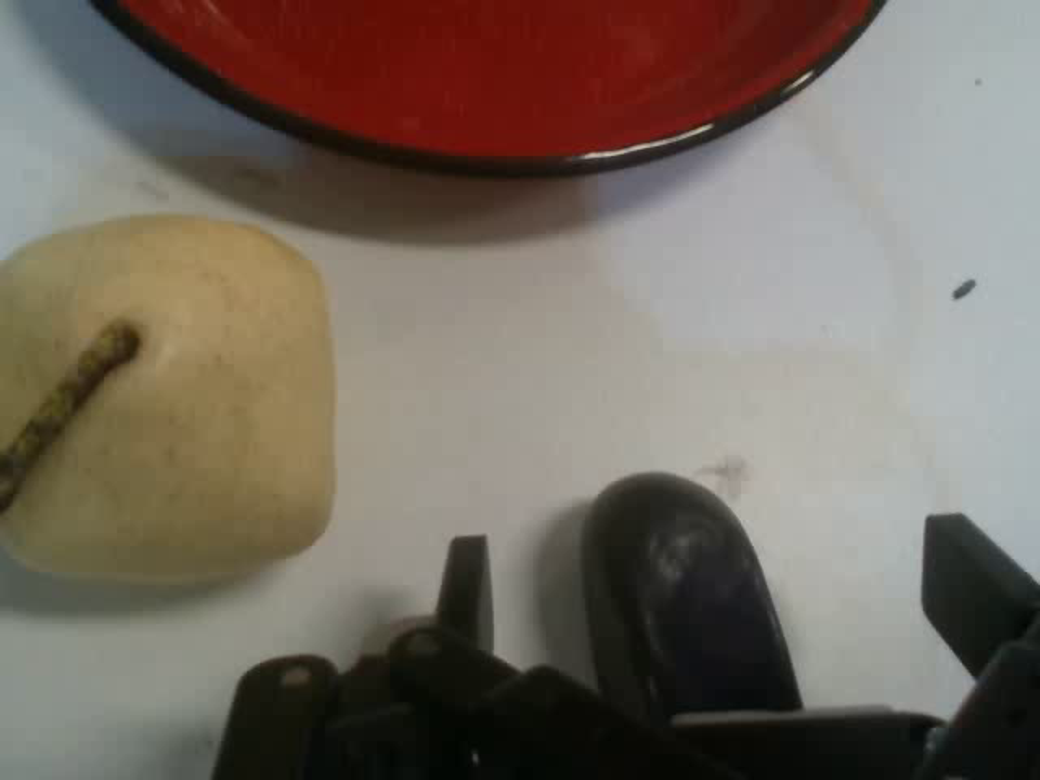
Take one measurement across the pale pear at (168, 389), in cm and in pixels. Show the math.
Actual size ≈ 6.4 cm
Edge pixels: (168, 216), (168, 580)
Apparent size = 580 - 216 = 364 px
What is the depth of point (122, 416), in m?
0.149
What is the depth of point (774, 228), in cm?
26.6
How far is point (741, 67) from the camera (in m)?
0.255
